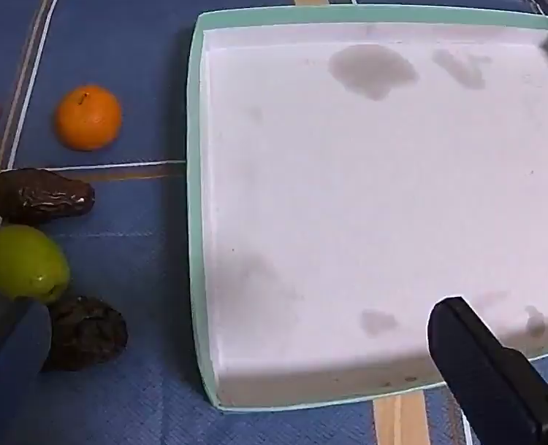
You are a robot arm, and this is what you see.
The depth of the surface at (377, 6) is 269 mm.
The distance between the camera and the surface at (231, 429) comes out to 186 mm.
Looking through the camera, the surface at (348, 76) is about 276 mm away.
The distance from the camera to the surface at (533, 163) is 253 mm.
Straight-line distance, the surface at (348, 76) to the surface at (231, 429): 218 mm.
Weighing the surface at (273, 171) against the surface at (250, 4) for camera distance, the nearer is the surface at (273, 171).
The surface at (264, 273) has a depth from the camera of 218 mm.
